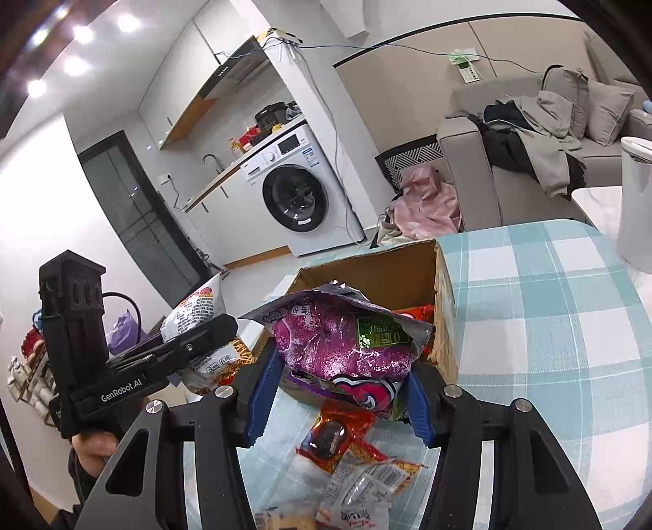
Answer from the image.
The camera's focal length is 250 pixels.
Q: Where in the image can you see the checked tablecloth?
A: (550, 326)
Q: What depth does the camera see point (223, 201) at?
A: 2.177 m
Q: Give the pixel coordinates of the box.
A: (387, 277)
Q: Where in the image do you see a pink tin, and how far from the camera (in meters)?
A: pink tin not visible
Q: Length of the straight line joining the purple snack bag at (342, 347) and point (481, 102)?
A: 2.028 m
